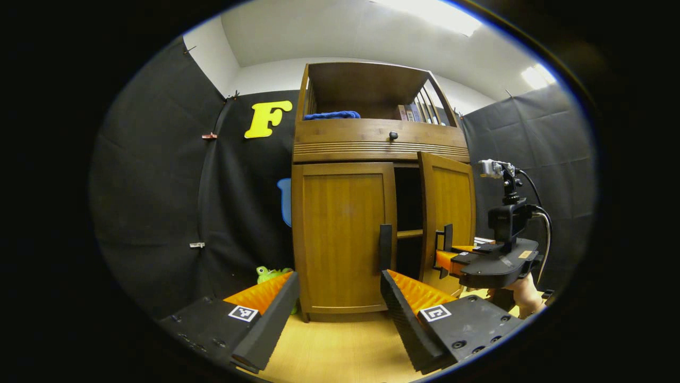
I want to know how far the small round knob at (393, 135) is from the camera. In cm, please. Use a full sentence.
The depth of the small round knob at (393, 135) is 43.1 cm.
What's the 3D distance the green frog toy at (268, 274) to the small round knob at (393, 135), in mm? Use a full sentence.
The small round knob at (393, 135) lies at a distance from the green frog toy at (268, 274) of about 647 mm.
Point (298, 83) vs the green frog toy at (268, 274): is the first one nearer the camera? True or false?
False
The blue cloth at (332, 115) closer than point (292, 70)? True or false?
True
